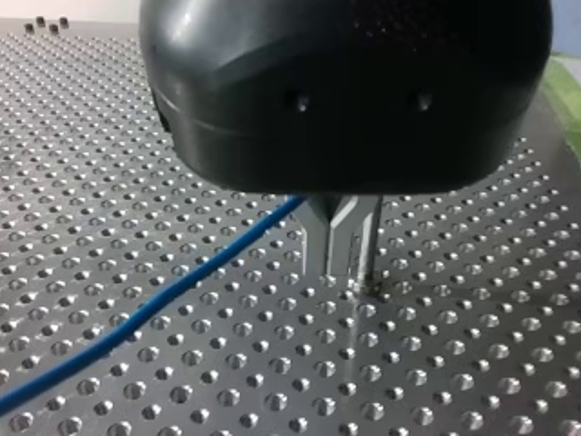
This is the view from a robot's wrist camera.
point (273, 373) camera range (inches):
9
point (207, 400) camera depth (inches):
9
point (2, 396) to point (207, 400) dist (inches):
3
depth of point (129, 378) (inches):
9
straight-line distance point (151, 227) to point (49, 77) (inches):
11
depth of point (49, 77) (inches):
21
